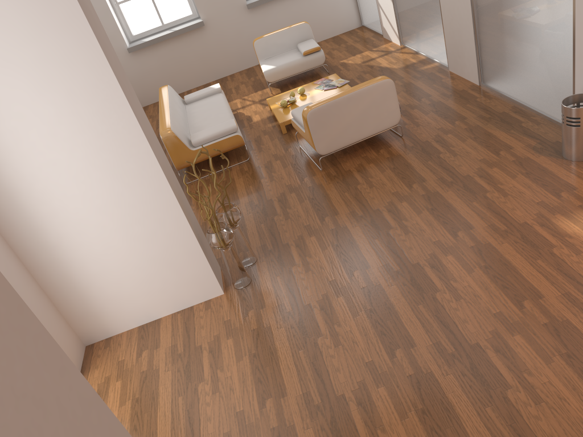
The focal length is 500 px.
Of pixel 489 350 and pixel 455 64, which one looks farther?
pixel 455 64

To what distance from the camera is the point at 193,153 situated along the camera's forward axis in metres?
5.53

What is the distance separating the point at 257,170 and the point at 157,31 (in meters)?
4.62

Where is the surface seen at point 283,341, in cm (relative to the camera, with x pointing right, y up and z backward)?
(-5, -80, -326)

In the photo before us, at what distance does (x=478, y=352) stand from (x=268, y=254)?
187 centimetres

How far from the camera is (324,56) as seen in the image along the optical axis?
720cm

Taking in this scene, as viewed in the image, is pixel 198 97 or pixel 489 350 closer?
pixel 489 350

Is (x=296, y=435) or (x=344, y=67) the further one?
(x=344, y=67)

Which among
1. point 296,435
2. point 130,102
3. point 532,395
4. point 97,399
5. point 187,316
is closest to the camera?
point 97,399

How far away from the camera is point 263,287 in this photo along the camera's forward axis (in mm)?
3773

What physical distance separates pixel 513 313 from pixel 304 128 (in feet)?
9.36

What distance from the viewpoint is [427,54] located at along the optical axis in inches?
261

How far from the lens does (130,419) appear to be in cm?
311

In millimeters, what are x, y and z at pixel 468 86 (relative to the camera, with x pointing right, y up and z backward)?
(1961, 1468, -5601)

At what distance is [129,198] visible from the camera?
3.32 meters

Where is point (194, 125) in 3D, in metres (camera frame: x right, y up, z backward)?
(-1.18, 1.13, -6.13)

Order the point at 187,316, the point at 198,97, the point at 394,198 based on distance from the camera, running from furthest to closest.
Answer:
1. the point at 198,97
2. the point at 394,198
3. the point at 187,316

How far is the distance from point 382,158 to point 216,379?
105 inches

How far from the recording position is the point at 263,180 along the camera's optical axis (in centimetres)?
521

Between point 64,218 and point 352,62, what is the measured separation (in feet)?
17.6

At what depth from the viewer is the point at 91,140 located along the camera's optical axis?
3089 millimetres

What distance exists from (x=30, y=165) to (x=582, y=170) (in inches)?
151

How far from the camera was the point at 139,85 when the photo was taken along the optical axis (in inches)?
343
